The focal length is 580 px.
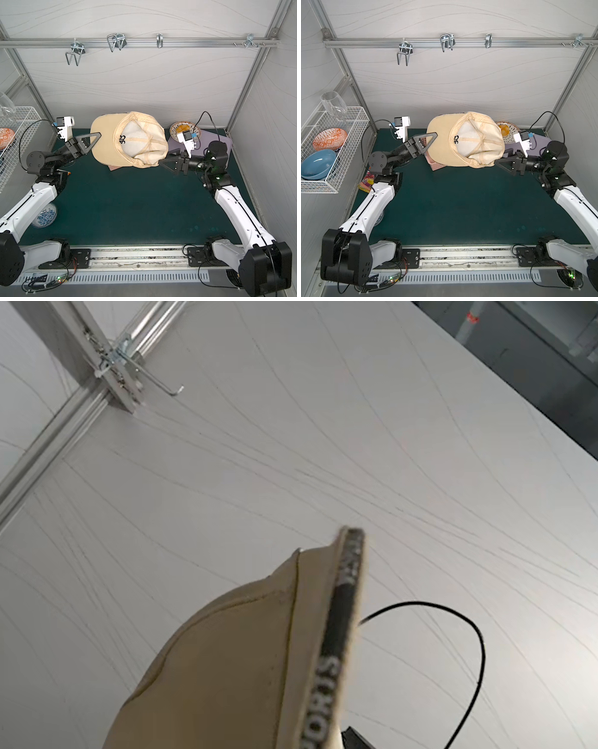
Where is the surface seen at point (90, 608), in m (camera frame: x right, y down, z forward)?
(-0.301, 0.115, 0.811)

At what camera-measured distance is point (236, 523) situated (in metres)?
0.837

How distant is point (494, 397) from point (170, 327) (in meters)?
0.483

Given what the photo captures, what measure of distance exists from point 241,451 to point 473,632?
0.409 m

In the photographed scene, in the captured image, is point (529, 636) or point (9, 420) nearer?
point (9, 420)

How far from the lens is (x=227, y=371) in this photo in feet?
2.908

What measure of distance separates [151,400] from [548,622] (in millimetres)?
642

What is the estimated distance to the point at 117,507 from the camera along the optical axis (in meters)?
0.844

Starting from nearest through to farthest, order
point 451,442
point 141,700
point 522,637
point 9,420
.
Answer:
1. point 141,700
2. point 9,420
3. point 522,637
4. point 451,442

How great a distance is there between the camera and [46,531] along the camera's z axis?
836mm

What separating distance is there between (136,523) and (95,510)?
2.54 inches

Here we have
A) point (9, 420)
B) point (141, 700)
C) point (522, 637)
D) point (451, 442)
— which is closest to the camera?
point (141, 700)

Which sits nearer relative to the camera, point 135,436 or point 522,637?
point 522,637

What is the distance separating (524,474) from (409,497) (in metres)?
0.164

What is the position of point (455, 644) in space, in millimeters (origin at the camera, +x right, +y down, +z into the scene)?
(217, 160, 805)

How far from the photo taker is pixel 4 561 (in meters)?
0.827

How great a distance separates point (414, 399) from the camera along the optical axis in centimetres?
87.4

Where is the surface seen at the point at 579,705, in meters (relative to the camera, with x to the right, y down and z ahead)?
(0.382, 0.234, 0.783)

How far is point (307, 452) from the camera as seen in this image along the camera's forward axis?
0.859 m

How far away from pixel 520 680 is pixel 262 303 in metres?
0.632

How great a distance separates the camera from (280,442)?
0.863 meters

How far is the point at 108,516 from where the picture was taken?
2.758 feet
